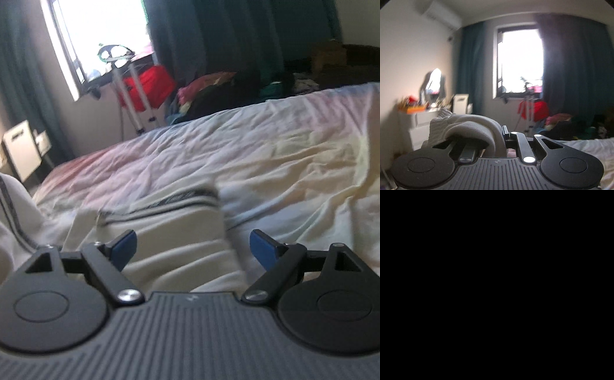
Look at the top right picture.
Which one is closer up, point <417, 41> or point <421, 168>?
Point <421, 168>
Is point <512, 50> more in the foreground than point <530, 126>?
Nope
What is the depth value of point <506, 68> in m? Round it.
1.9 m
